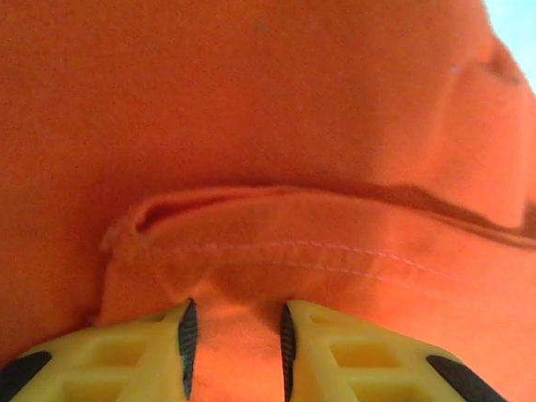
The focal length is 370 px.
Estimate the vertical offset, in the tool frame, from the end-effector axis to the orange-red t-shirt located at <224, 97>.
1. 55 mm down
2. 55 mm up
2. 55 mm up
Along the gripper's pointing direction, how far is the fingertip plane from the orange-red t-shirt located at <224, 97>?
6 mm
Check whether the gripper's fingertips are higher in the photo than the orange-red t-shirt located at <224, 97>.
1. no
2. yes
1. no
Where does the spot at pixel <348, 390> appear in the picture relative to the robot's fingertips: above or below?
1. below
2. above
1. below
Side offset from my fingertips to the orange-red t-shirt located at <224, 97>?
3 mm to the left
